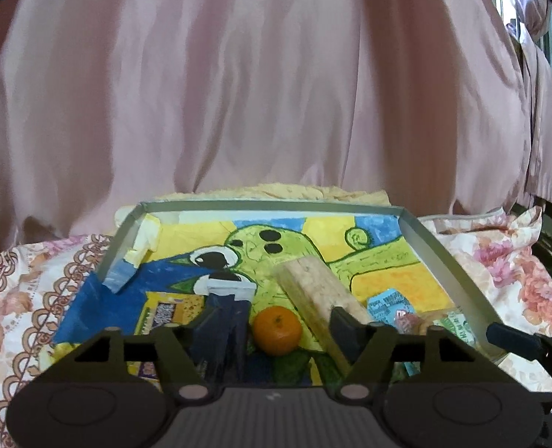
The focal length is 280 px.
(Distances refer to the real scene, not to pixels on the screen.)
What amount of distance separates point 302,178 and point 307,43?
22.3 cm

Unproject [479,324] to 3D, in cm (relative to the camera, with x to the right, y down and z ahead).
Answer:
(19.7, 9.2, 19.6)

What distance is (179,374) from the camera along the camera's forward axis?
6.3 centimetres

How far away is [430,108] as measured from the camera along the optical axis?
0.353 m

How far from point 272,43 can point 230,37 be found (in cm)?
5.7

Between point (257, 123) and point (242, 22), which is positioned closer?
point (242, 22)

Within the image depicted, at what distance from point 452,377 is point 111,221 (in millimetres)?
475

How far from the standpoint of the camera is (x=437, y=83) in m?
0.313

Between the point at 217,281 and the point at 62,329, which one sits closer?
the point at 62,329

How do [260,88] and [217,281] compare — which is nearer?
[217,281]

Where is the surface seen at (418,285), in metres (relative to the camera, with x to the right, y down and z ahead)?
(0.155, 0.064, 0.264)

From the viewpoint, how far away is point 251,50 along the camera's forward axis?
0.320 metres

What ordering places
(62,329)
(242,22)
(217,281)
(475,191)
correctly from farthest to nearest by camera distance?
(475,191) > (242,22) > (217,281) > (62,329)

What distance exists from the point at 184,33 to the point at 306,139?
25.5 cm

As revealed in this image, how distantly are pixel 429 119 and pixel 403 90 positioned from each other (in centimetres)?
7.4

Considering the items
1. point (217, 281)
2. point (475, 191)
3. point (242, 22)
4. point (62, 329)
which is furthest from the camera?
point (475, 191)

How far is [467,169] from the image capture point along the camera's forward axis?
1.079 ft

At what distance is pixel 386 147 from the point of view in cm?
45.8

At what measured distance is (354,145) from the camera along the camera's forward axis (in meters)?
0.445

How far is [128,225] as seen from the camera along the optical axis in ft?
0.902

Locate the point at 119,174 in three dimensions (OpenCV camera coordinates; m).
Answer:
(-0.250, -0.084, 0.385)

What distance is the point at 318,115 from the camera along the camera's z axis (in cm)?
39.3

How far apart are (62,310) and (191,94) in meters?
0.325
